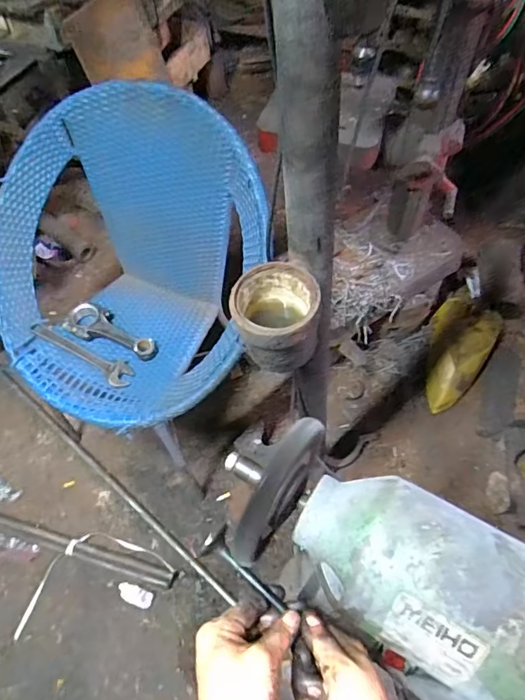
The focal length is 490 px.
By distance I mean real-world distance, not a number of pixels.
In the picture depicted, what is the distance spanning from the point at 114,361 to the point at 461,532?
39.41 inches

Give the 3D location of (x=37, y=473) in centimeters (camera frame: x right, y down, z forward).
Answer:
(-73.2, 40.1, 160.1)

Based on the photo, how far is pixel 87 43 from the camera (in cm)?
181.9

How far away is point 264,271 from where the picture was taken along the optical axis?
2.117 feet

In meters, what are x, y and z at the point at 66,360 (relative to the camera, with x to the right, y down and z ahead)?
(-0.497, 0.027, 1.246)

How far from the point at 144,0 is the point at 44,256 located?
3.371 feet

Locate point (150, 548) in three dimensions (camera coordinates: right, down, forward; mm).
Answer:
(-322, 573, 1420)

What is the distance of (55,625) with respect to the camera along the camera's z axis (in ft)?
4.411

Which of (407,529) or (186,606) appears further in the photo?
(186,606)

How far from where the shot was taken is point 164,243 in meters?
1.254

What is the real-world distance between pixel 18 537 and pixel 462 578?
1.482 metres

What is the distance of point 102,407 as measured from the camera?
1.171m

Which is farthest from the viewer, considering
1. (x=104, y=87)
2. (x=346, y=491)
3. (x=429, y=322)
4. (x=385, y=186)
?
(x=429, y=322)

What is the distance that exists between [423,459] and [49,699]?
3.894 feet

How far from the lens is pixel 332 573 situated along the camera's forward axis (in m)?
0.410

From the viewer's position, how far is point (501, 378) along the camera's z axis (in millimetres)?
1651

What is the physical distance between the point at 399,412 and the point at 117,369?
88.6 cm

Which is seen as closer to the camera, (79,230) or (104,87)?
(104,87)

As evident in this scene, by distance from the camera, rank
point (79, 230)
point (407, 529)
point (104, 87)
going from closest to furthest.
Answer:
point (407, 529) → point (104, 87) → point (79, 230)

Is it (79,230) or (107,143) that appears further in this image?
(79,230)

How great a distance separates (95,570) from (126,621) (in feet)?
0.537

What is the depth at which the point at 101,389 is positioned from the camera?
119.7 cm

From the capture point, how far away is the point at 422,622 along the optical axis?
37.0 cm
